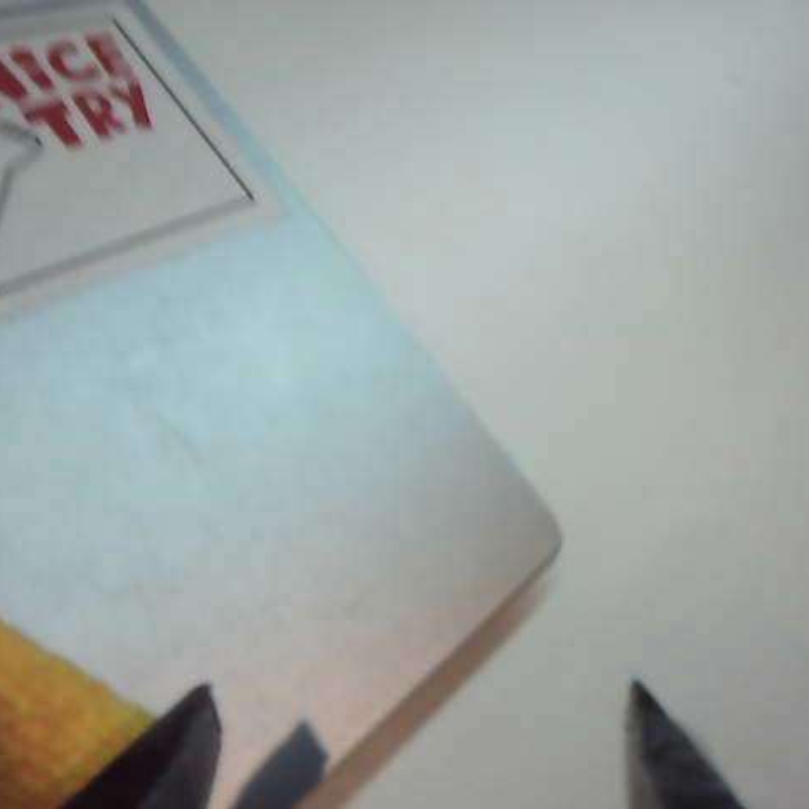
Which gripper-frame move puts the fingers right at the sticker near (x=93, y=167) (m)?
Left by 0.104 m; up by 0.034 m; forward by 0.154 m.
